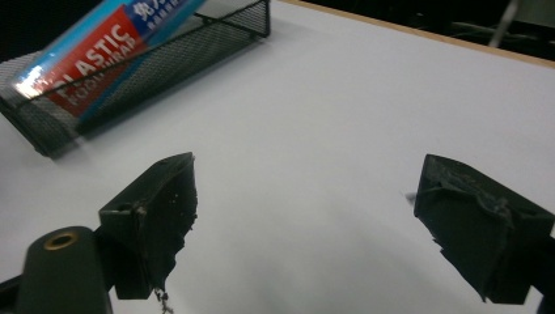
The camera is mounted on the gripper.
**Report the depth value at the basket at (x=162, y=55).**
Close to 28.6 cm.

**Please estimate how far the roll at (x=98, y=45) lies from point (x=196, y=287).**
I get 22.1 cm.

**Of point (x=151, y=215) and point (x=524, y=152), which one is farther from the camera?**
point (x=524, y=152)

**How far does the roll at (x=98, y=45) lie from the point of view of this shot?**
Estimated at 24.8 cm.

**How far away does point (x=314, y=232) sit from the point where this was shot?**
19.6 cm from the camera.

**What's the range from the camera to point (x=196, y=287)?**
17.3 cm, roughly.

**Next: point (x=278, y=200) or point (x=107, y=162), which is closer to the camera?**
Point (x=278, y=200), I think.

